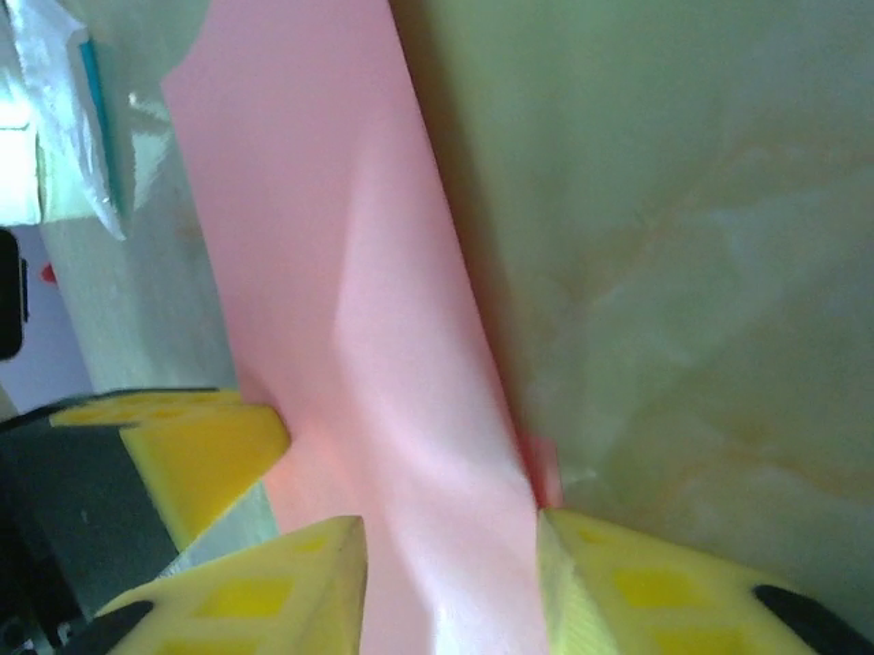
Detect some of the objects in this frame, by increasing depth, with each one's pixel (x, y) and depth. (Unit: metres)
black plastic object: [12, 268], 0.170 m
clear plastic bag: [56, 57], 0.250 m

